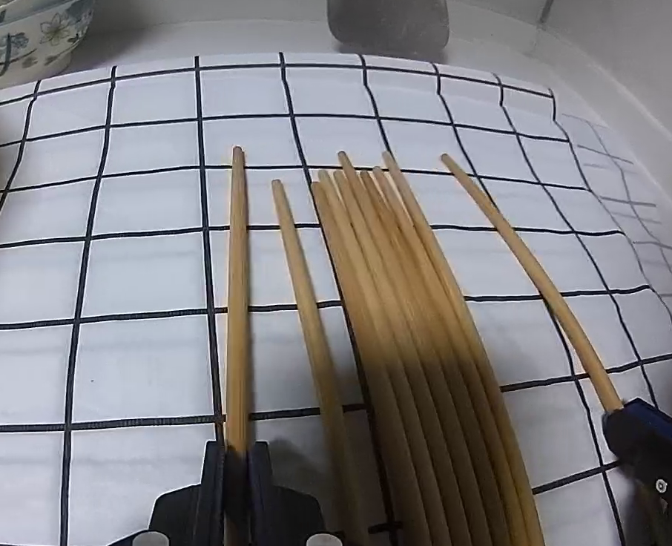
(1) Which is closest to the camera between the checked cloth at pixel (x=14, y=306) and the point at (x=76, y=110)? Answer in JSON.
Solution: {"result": "checked cloth at pixel (x=14, y=306)"}
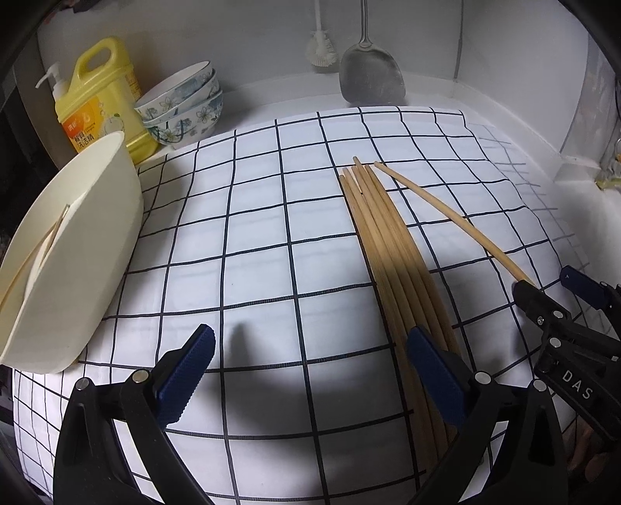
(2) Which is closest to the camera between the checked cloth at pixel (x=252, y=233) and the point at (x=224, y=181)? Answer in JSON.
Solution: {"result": "checked cloth at pixel (x=252, y=233)"}
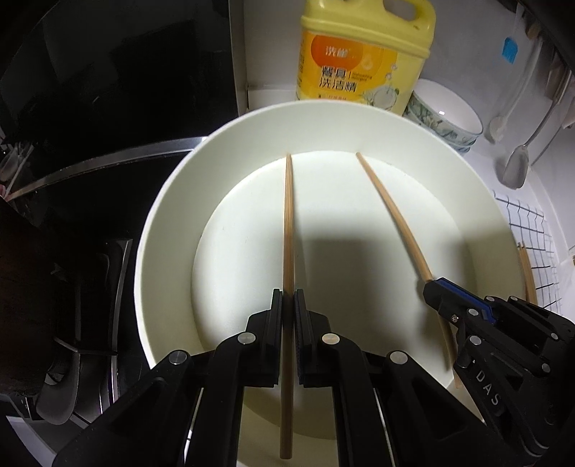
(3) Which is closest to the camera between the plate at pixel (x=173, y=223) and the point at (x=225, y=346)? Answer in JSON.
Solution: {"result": "point at (x=225, y=346)"}
